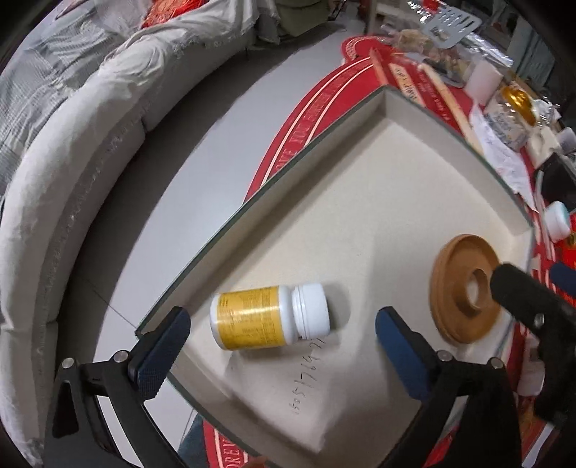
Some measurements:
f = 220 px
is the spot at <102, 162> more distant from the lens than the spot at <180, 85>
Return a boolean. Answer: False
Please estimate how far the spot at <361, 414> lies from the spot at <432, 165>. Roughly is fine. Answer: 8 inches.
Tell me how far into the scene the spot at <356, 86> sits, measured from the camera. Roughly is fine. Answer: 9 inches.
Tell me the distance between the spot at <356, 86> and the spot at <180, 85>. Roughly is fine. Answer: 30 inches.
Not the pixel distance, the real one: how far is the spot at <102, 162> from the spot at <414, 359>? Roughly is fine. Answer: 29 inches.
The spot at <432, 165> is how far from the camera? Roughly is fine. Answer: 6 inches.
